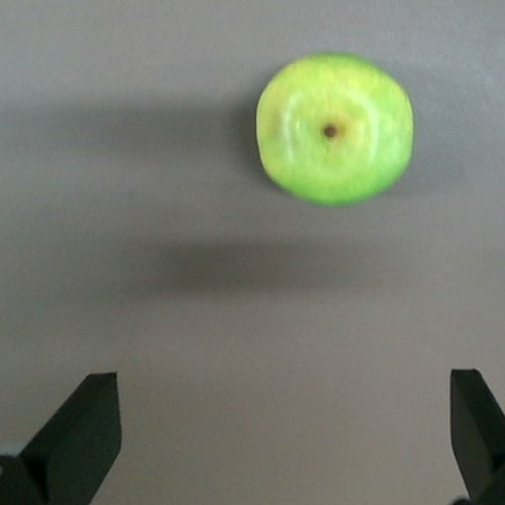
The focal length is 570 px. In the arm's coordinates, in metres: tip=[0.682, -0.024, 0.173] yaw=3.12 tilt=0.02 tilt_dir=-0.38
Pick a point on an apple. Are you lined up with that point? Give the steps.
Apple: pixel (333, 130)
Going straight down, the gripper lands at: (306, 245)
Offset right in the picture ≈ 0.017 m
Offset up in the picture ≈ 0.069 m
Picture right, in the arm's axes = (cos(yaw), sin(yaw)) = (cos(3.12), sin(3.12)) = (-1.000, 0.022)
Picture up, in the arm's axes = (-sin(yaw), cos(yaw)) = (-0.022, -1.000)
Move = offset right × picture right + offset up × picture up = 0.017 × (-1.000, 0.022) + 0.069 × (-0.022, -1.000) = (-0.019, -0.069) m
New position = tip + move = (0.682, -0.024) + (-0.019, -0.069) = (0.663, -0.093) m
Length of the move = √((-0.019)² + (-0.069)²) = 0.072 m
Lined up (within 0.02 m)? 0.072 ≥ 0.02, so no
